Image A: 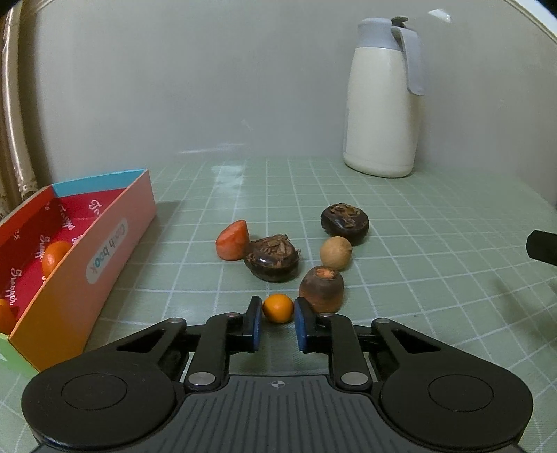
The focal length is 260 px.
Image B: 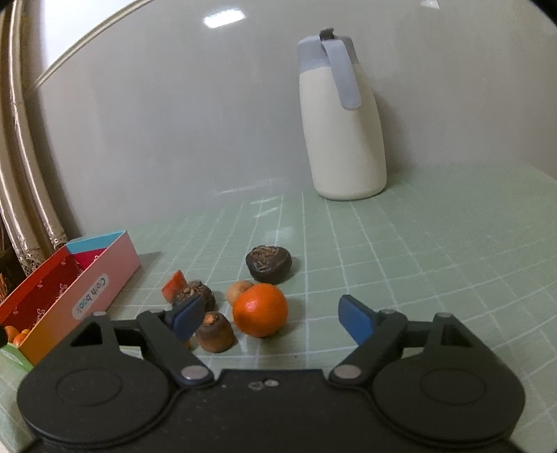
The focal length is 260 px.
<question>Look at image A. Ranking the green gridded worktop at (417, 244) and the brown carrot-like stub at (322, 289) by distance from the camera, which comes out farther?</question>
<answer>I'd go with the green gridded worktop.</answer>
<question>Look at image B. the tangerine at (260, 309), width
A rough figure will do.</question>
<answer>It's about 4 centimeters across.</answer>
